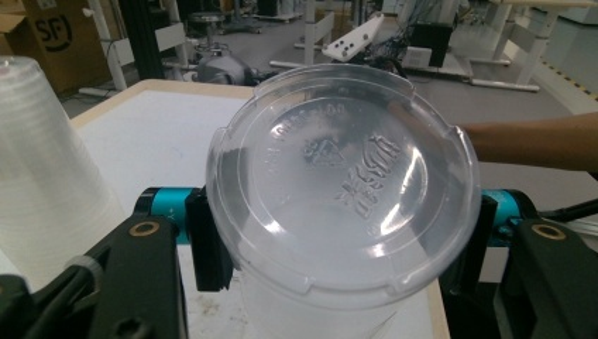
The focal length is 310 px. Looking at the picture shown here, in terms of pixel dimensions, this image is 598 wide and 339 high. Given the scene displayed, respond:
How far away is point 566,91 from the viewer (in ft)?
8.599

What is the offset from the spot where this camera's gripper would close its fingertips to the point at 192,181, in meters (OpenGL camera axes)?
(-0.142, -0.007, -0.266)

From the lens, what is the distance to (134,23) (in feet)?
3.929

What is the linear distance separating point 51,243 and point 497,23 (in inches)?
162.79

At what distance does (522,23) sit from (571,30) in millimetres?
2263

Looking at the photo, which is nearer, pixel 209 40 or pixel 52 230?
pixel 52 230

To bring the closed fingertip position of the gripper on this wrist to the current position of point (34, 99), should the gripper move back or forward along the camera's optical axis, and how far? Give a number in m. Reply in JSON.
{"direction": "forward", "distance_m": 0.049}

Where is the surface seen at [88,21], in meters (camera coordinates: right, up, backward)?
(-1.495, 1.045, -2.149)

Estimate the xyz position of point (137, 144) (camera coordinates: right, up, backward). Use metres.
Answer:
(-0.238, 0.036, -0.448)

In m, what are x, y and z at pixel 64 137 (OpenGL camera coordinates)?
(-0.139, 0.019, -0.179)

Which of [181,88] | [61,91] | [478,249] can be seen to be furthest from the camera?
[61,91]

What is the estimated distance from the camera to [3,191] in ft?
0.545

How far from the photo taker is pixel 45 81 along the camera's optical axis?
6.72 inches

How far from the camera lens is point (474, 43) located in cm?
343.0

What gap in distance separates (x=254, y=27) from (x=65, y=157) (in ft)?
13.642

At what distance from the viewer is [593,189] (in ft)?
4.973

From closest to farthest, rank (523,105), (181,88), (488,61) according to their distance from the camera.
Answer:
(181,88)
(523,105)
(488,61)

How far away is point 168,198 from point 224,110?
0.488 m

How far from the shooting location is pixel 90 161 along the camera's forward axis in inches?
7.94

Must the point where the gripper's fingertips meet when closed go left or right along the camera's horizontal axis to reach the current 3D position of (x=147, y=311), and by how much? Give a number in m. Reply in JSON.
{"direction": "left", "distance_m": 0.034}

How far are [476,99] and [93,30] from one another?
9.535 ft

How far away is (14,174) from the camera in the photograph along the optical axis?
16.5cm

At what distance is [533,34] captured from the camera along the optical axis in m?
2.403

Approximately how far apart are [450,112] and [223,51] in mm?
1951

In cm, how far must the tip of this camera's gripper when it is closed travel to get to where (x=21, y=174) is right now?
17.0

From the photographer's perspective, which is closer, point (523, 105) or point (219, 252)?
point (219, 252)
